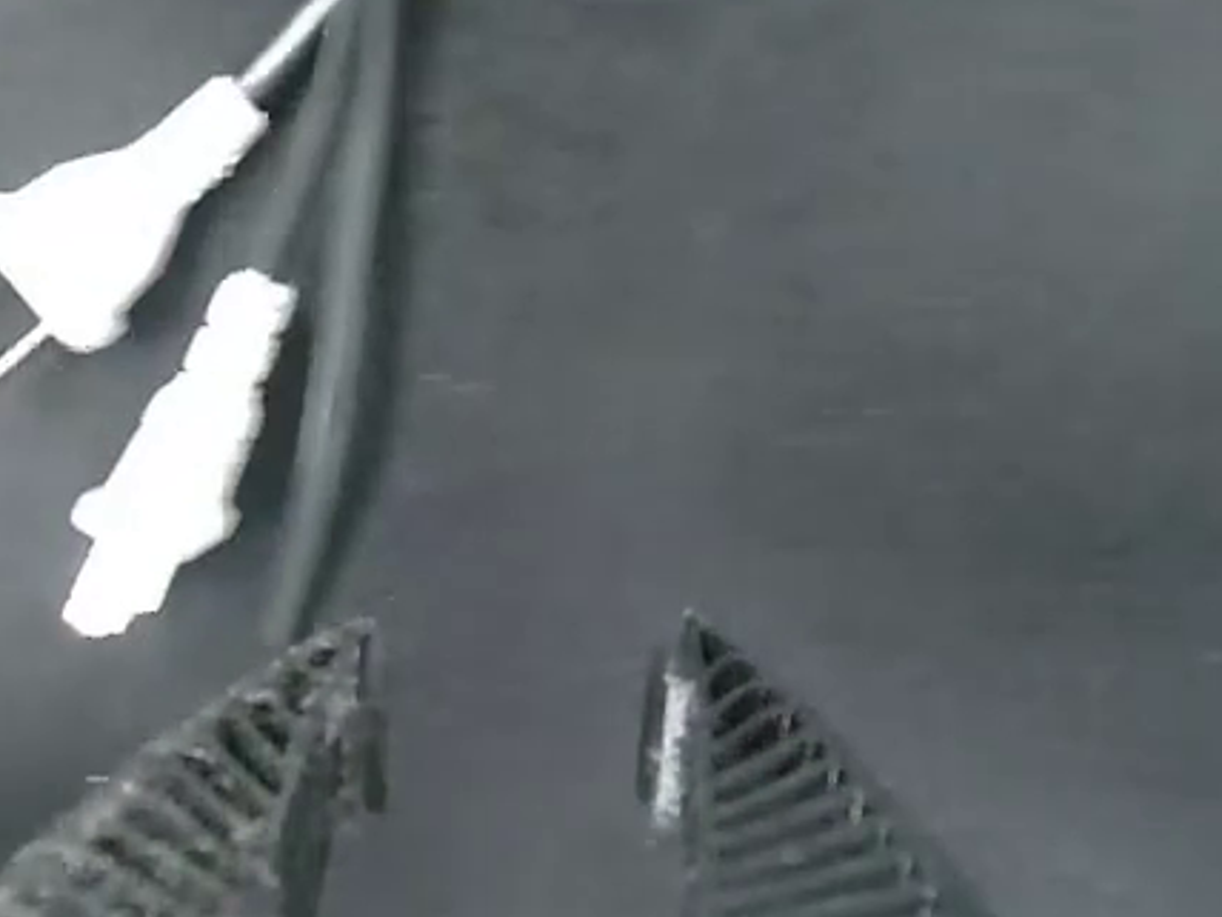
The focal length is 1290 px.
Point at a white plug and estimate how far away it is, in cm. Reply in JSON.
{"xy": [81, 238], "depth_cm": 17.3}
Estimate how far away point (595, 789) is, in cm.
18.4
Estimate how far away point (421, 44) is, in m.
0.172
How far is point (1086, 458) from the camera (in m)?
0.167
